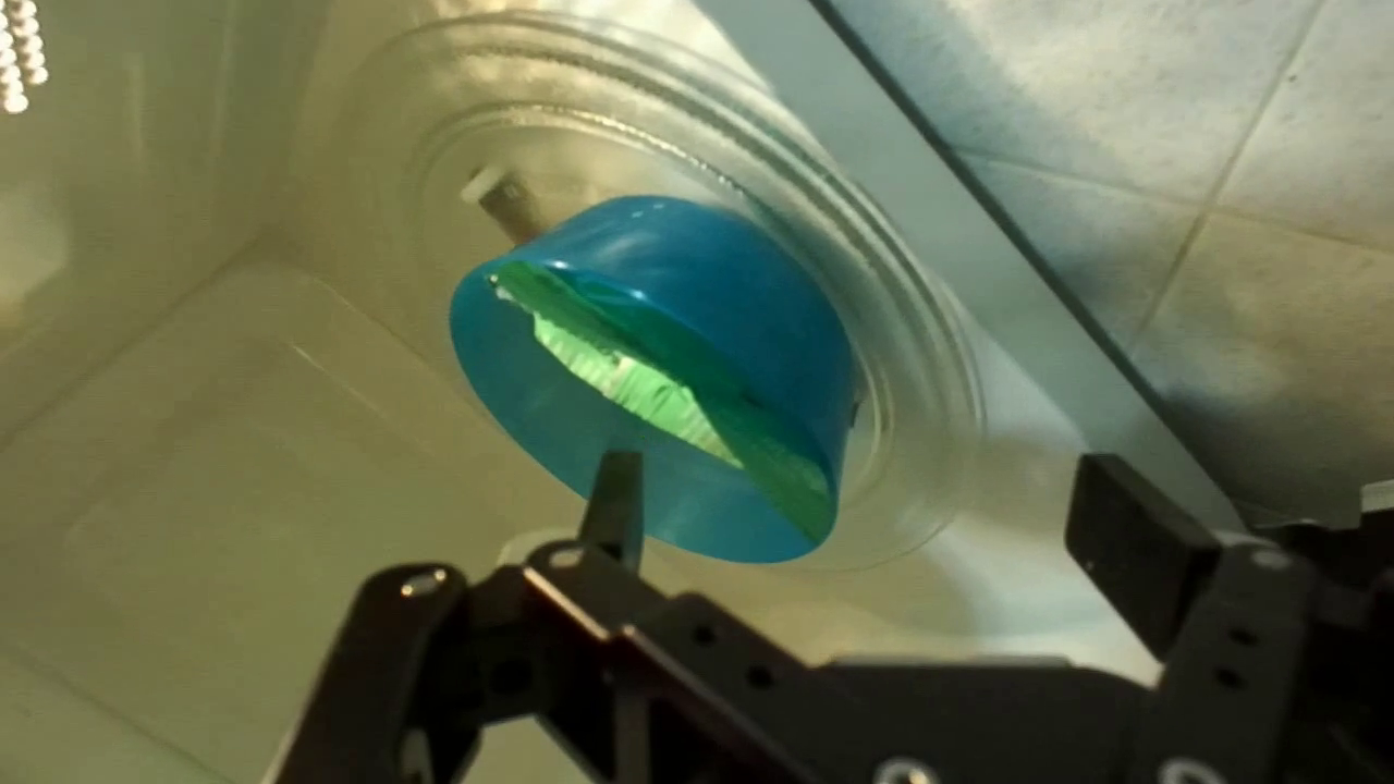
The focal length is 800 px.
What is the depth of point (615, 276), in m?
0.178
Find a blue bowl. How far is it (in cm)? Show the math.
Location: (707, 278)
Opposite edges: (495, 259), (842, 460)
Size in the image = sqrt((842 - 495)^2 + (460 - 259)^2) = 401 px
Actual size: about 9.6 cm
Distance = focal length * actual size / size in the image = 800 * 9.6 / 401 = 19.2 cm
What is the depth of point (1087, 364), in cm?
23.1
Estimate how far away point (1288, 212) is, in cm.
20.1
